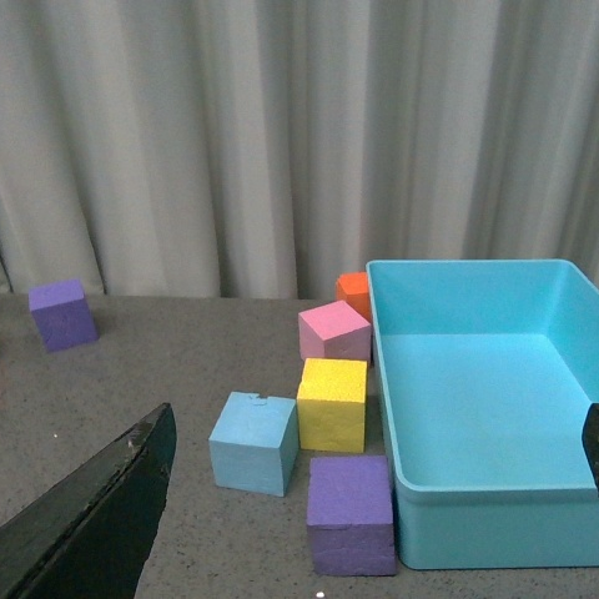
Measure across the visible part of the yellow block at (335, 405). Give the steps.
True size ≈ 5.9 cm
Endpoints: (297, 404), (364, 406)
Size in pixels = √((364 − 297)² + (406 − 404)²) = 67 px
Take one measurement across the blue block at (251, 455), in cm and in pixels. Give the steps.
True size ≈ 7.9 cm
Endpoints: (246, 489), (261, 397)
Size in pixels = √((261 − 246)² + (489 − 397)²) = 93 px
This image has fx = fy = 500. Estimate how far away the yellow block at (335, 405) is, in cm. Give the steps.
Depth = focal length × true size ÷ size in pixels = 500 × 5.9 ÷ 67 = 44.0 cm
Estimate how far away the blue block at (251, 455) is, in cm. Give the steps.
Depth = focal length × true size ÷ size in pixels = 500 × 7.9 ÷ 93 = 42.5 cm
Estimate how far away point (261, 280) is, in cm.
72.0
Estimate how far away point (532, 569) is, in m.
0.360
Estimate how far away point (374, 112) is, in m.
0.608
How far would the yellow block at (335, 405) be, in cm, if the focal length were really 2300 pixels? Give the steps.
Depth = focal length × true size ÷ size in pixels = 2300 × 5.9 ÷ 67 = 202.5 cm
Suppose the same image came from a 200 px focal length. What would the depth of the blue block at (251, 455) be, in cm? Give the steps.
Depth = focal length × true size ÷ size in pixels = 200 × 7.9 ÷ 93 = 17.0 cm
